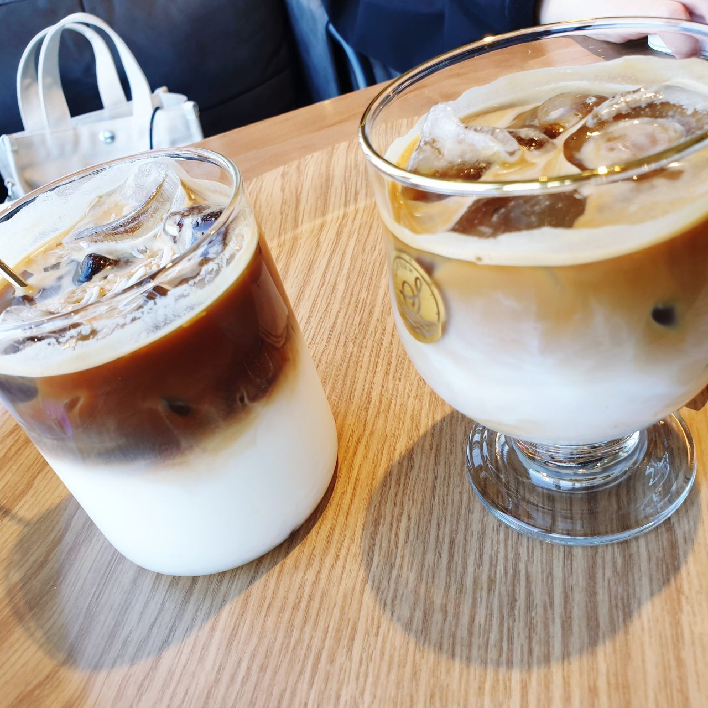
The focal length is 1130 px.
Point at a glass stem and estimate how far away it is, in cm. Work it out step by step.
Pixel: (581, 462)
Endpoints: (528, 467), (643, 453)
Size in the image = √((643 - 528)² + (467 - 453)²) = 116 px
Physical size ≈ 3.7 cm
Distance from the camera = focal length × physical size / size in the image = 1130 × 3.7 / 116 = 36.0 cm
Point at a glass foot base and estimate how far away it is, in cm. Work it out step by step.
Pixel: (584, 483)
Endpoints: (473, 485), (692, 479)
Size in the image = √((692 - 473)² + (485 - 479)²) = 219 px
Physical size ≈ 6.9 cm
Distance from the camera = focal length × physical size / size in the image = 1130 × 6.9 / 219 = 35.6 cm
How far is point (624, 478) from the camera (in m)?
0.35
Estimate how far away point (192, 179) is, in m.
0.36
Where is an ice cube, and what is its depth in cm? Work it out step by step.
Pixel: (520, 213)
Endpoints: (452, 227), (584, 204)
Size in the image = √((584 - 452)² + (227 - 204)²) = 134 px
Physical size ≈ 3.3 cm
Distance from the camera = focal length × physical size / size in the image = 1130 × 3.3 / 134 = 27.8 cm
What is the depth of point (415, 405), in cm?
39.1
